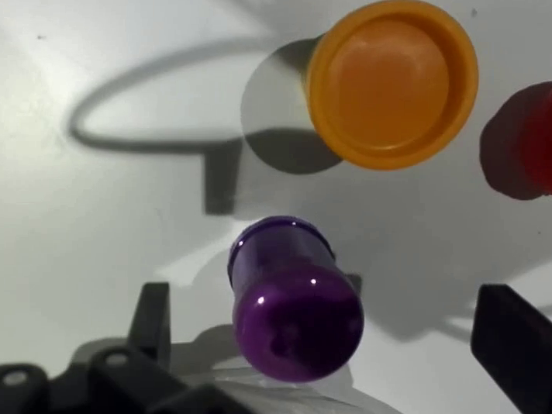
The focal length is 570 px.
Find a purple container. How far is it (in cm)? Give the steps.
Position in the image: (298, 309)
Endpoints: (234, 304), (356, 292)
Size in the image = √((356 - 234)² + (304 - 292)²) = 123 px
Real size ≈ 4.2 cm
Depth = focal length × real size / size in the image = 570 × 4.2 / 123 = 19.5 cm
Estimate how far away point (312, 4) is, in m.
0.215
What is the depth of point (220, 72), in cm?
22.3
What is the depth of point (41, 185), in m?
0.236
